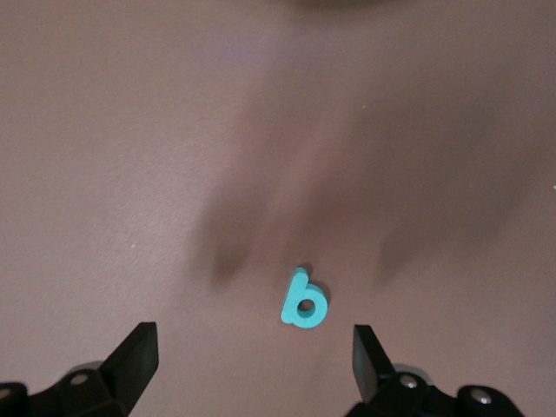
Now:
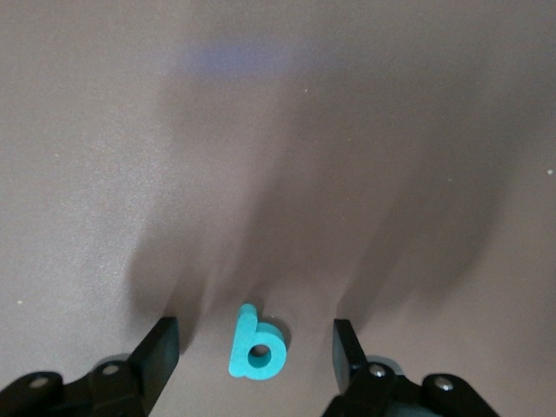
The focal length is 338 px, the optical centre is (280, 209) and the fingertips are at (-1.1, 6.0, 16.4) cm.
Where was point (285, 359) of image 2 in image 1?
[326, 313]
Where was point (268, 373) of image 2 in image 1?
[312, 322]
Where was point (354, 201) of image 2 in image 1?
[389, 196]
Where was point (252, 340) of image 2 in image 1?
[302, 295]
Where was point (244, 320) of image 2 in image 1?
[297, 278]
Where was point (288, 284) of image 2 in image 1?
[333, 255]
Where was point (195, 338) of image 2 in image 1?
[256, 290]
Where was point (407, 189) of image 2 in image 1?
[433, 191]
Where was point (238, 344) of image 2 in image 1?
[290, 297]
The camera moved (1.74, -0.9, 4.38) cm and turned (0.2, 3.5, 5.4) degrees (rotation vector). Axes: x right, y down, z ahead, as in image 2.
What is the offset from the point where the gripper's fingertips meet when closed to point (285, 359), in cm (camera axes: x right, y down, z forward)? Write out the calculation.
Same point in image 1: (326, 313)
Lens distortion: small
Corrected for the turn = (326, 313) rotated by (-0.2, -3.5, -5.4) degrees = (315, 310)
Disparity in y = 310 − 359 = -49 px
Pixels from centre = 310 − 209 = 101 px
Depth = (focal length × move down − pixels from centre × move ahead) ÷ disparity = (338 × (-0.9) − 101 × 4.38) ÷ (-49) = (-304.2 − 442.38) ÷ (-49) = -746.58 ÷ (-49) = 15.2 cm
Right of the camera = (x − centre x) × depth ÷ focal length = (285 − 280) × 15.2 ÷ 338 = 0.2 cm
Down from the camera = (y − centre y) × depth ÷ focal length = (359 − 209) × 15.2 ÷ 338 = 6.7 cm
Offset = (right, down, depth) − fingertips = (0.2, 6.7, 15.2) − (-1.1, 6.0, 16.4) = (1.3, 0.7, -1.2) cm
Between the fingers? yes
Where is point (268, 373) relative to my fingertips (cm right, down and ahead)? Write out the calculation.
Same point in image 1: (312, 322)
Lens distortion: small
Corrected for the turn = (312, 322) rotated by (-0.2, -3.5, -5.4) degrees = (302, 320)
Disparity in y = 320 − 373 = -53 px
Pixels from centre = 320 − 209 = 111 px
Depth = (focal length × move down − pixels from centre × move ahead) ÷ disparity = (338 × (-0.9) − 111 × 4.38) ÷ (-53) = (-304.2 − 486.18) ÷ (-53) = -790.38 ÷ (-53) = 14.9 cm
Right of the camera = (x − centre x) × depth ÷ focal length = (268 − 280) × 14.9 ÷ 338 = -0.5 cm
Down from the camera = (y − centre y) × depth ÷ focal length = (373 − 209) × 14.9 ÷ 338 = 7.2 cm
Offset = (right, down, depth) − fingertips = (-0.5, 7.2, 14.9) − (-1.1, 6.0, 16.4) = (0.6, 1.2, -1.5) cm
Between the fingers? maybe
